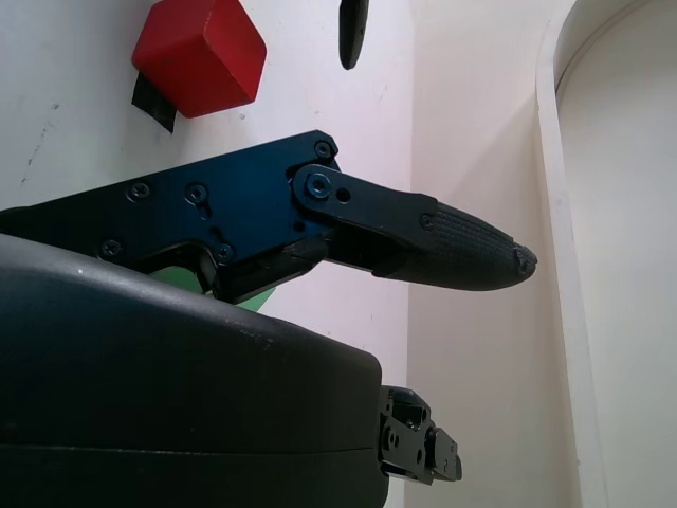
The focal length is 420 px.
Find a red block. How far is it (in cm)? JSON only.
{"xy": [201, 48], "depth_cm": 20.3}
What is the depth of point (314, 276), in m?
0.403
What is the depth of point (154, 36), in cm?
21.6
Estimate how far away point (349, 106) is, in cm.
52.9
